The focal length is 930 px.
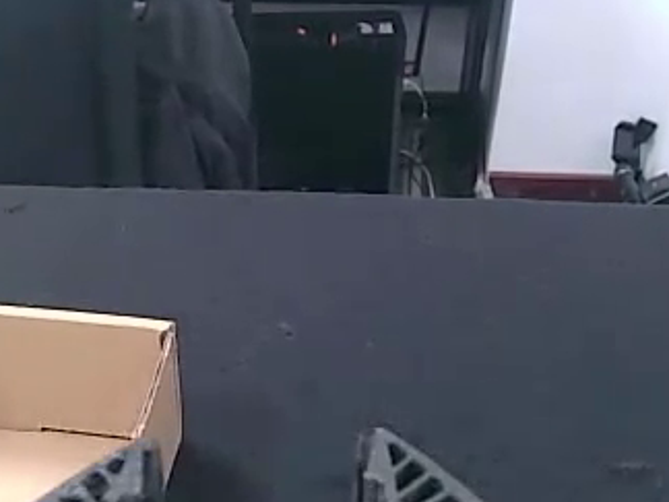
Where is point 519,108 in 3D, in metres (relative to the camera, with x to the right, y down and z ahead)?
(0.318, -0.245, 1.665)

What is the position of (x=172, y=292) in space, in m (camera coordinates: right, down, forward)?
(-0.064, 0.016, 0.366)

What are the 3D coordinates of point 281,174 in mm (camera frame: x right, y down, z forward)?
(-90, -130, 1592)

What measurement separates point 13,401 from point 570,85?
146.6cm

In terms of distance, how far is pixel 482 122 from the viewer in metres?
1.69

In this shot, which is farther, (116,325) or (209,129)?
(209,129)

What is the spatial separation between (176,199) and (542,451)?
205mm

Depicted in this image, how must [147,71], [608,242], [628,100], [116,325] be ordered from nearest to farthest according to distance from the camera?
[116,325]
[608,242]
[147,71]
[628,100]

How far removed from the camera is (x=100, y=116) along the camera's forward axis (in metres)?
0.68

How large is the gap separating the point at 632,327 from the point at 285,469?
14.3 cm

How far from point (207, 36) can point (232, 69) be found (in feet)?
0.12

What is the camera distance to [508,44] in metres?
1.61

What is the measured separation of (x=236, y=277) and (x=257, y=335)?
0.04m

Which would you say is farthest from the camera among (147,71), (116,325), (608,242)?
(147,71)

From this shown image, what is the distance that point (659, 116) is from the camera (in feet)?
4.70

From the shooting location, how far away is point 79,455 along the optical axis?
0.966 ft

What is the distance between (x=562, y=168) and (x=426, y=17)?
1.187ft

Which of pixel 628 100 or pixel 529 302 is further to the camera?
pixel 628 100

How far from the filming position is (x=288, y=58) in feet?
4.88

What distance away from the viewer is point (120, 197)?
42.4 centimetres

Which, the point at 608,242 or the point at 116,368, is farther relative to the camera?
the point at 608,242

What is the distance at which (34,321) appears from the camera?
0.914 ft

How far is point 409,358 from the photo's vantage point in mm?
335
